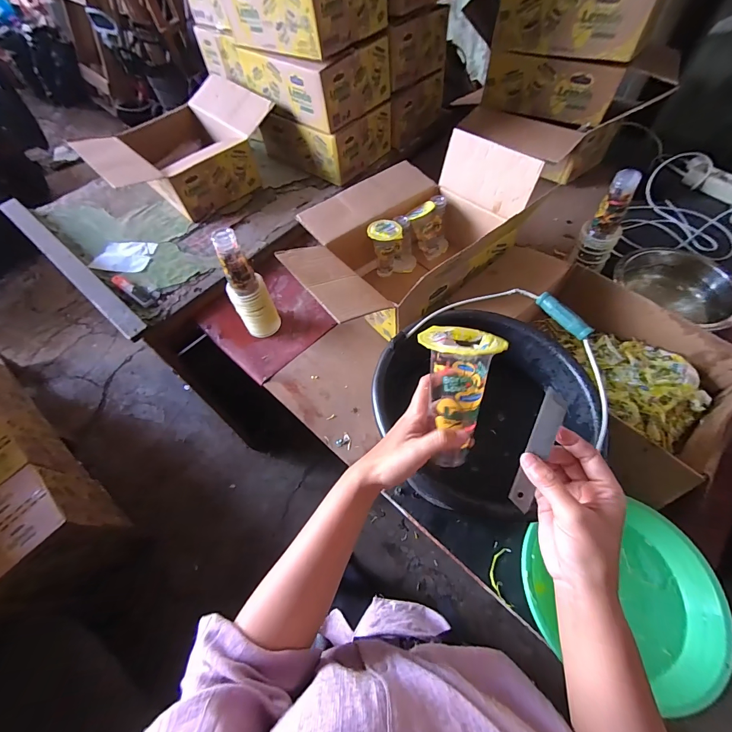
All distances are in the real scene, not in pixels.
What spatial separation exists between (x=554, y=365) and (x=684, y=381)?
0.328 metres

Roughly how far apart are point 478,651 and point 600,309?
0.616 meters

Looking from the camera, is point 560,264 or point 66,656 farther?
point 66,656

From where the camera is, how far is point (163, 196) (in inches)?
39.96

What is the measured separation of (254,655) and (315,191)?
3.433 ft

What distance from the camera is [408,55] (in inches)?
35.99

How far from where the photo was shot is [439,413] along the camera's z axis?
30.0 cm

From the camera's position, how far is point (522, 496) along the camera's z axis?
0.934 feet

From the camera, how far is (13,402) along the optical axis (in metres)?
1.205

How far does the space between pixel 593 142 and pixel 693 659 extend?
1099mm

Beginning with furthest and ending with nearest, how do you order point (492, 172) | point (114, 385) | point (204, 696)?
1. point (114, 385)
2. point (492, 172)
3. point (204, 696)

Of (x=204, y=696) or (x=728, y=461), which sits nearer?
(x=204, y=696)

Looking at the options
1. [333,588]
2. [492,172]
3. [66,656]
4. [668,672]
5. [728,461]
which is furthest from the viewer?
[66,656]

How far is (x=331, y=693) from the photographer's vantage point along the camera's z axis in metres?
0.230

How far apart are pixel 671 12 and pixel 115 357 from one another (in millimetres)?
2336

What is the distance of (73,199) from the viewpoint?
41.55 inches

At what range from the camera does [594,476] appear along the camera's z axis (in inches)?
10.71

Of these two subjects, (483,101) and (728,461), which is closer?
(728,461)

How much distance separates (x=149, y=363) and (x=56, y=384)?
0.573 m

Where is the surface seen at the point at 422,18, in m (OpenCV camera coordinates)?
(0.148, -0.906, 0.889)

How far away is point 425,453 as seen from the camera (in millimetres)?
284

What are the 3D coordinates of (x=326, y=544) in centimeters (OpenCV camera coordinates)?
(-3.4, 15.5, 29.7)

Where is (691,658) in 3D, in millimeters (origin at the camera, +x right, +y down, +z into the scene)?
(394, 354, 413)
